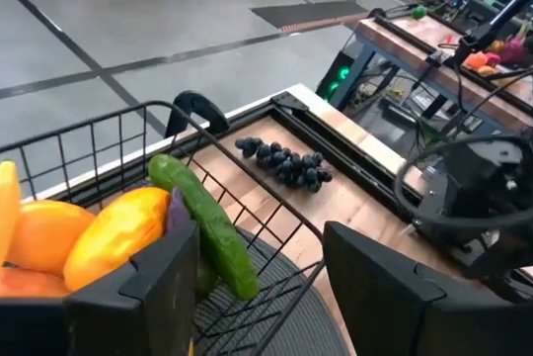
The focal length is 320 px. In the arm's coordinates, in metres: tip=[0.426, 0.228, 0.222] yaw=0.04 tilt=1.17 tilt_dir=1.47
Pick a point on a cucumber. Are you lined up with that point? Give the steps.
Cucumber: pixel (206, 227)
Where the gripper would land if lowered straight down: below the image
Gap right in the image ≈ 0.007 m
Gap up in the image ≈ 0.111 m
Image right, in the arm's axes = (cos(yaw), sin(yaw)) = (cos(0.04), sin(0.04)) = (0.999, 0.040)
Image up, in the arm's axes = (-sin(yaw), cos(yaw)) = (-0.040, 0.999)
Move = gap right × image right + gap up × image up = 0.007 × (0.999, 0.040) + 0.111 × (-0.040, 0.999) = (0.003, 0.111) m
New position = tip + move = (0.426, 0.228) + (0.003, 0.111) = (0.429, 0.339) m
Length of the move = √(0.003² + 0.111²) = 0.111 m
Lined up (within 0.02 m)? 0.111 ≥ 0.02, so no
